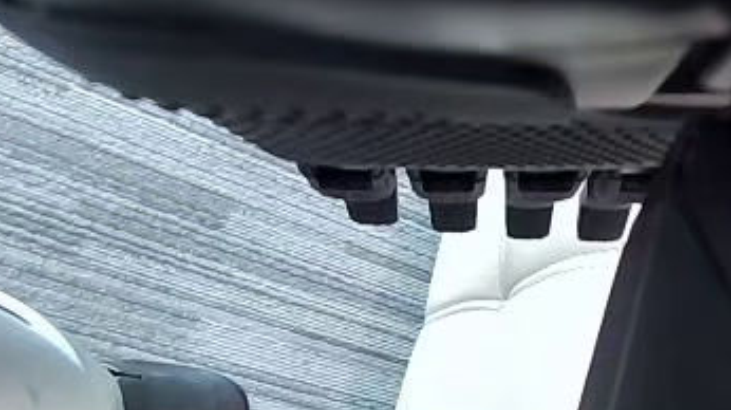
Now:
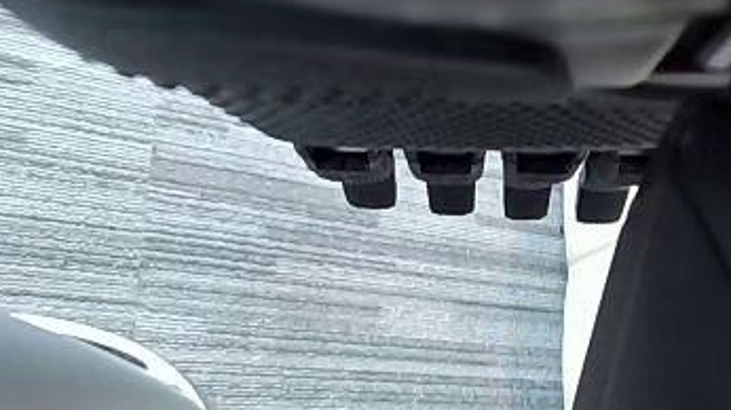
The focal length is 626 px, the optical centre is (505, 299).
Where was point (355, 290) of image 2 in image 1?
[173, 294]
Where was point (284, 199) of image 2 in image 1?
[113, 177]
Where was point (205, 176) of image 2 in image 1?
[25, 133]
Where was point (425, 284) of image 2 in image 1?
[261, 305]
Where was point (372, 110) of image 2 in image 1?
on the gripper
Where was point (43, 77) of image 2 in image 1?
out of view
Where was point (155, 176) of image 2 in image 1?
out of view
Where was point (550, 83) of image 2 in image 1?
on the gripper
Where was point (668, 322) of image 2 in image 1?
on the gripper
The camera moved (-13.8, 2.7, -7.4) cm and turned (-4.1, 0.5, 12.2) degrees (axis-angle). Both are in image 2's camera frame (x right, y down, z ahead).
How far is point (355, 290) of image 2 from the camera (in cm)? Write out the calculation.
Same point in image 1: (173, 294)
Lens distortion: small
With the camera's turn undone = (173, 294) rotated by (4.1, -0.5, -12.2) degrees = (168, 321)
Parallax in x = 168 - 355 = -187 px
Pixels from centre = 168 - 505 = -337 px
Depth = (focal length * move right - pixels from centre * move ahead) / parallax = (626 * (-13.8) - (-337) * (-7.4)) / (-187) = (-8638.8 - 2493.8) / (-187) = -11132.6 / (-187) = 59.5 cm
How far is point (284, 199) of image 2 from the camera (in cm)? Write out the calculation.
Same point in image 1: (113, 177)
Lens distortion: small
With the camera's turn undone = (113, 177) rotated by (4.1, -0.5, -12.2) degrees = (79, 218)
Parallax in x = 79 - 284 = -205 px
Pixels from centre = 79 - 505 = -426 px
Depth = (focal length * move right - pixels from centre * move ahead) / parallax = (626 * (-13.8) - (-426) * (-7.4)) / (-205) = (-8638.8 - 3152.4) / (-205) = -11791.2 / (-205) = 57.5 cm
